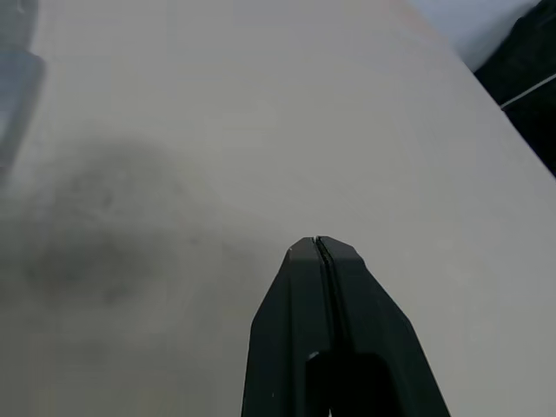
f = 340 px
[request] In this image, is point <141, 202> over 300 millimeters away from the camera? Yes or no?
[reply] no
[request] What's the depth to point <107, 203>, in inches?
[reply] 6.2
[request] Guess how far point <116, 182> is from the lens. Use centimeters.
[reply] 16.6
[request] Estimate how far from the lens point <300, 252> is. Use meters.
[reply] 0.082
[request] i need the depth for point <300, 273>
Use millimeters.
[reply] 73
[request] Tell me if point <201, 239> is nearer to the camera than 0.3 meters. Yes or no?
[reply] yes
